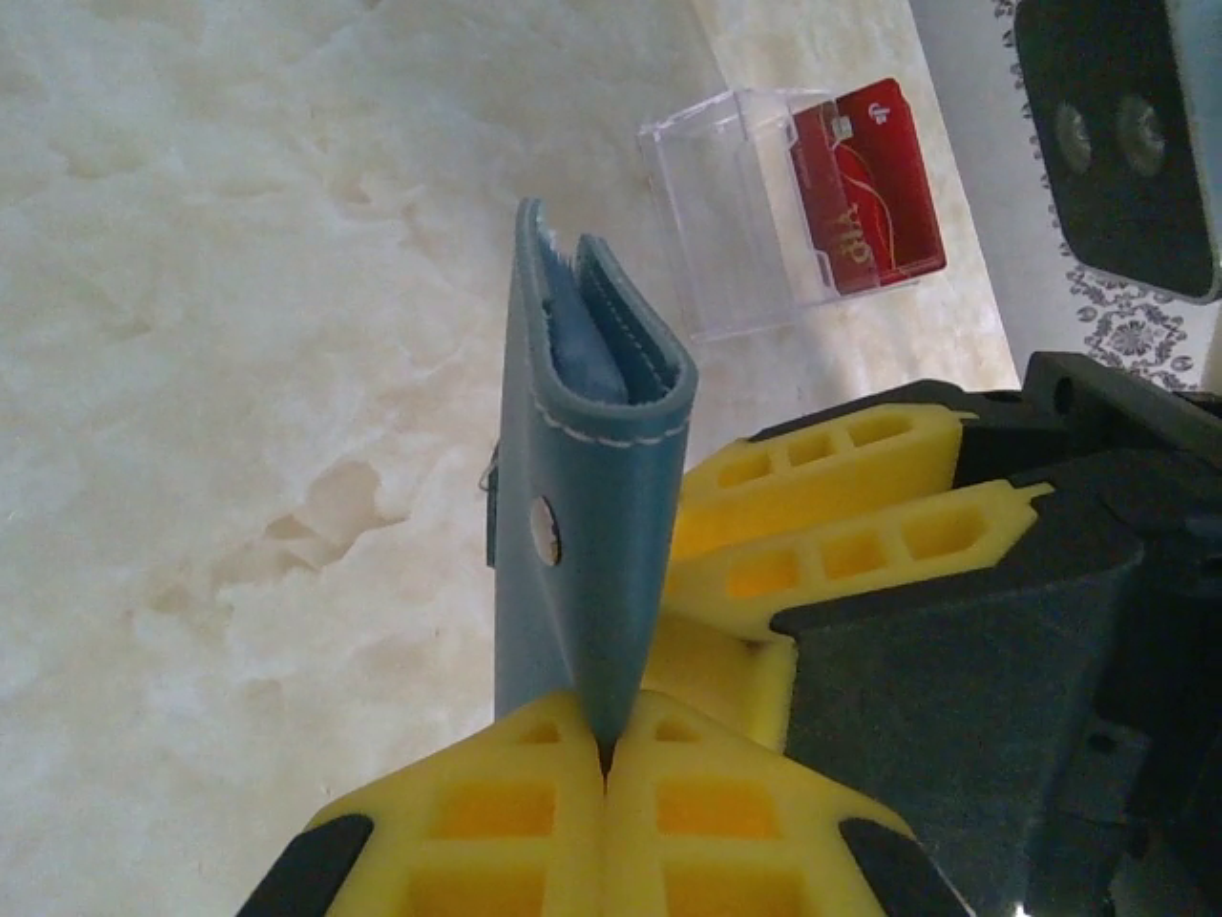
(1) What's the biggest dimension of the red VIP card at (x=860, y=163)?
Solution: 9.5 cm
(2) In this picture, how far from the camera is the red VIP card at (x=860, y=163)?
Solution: 37.2 cm
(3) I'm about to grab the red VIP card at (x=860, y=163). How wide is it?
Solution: 5.8 cm
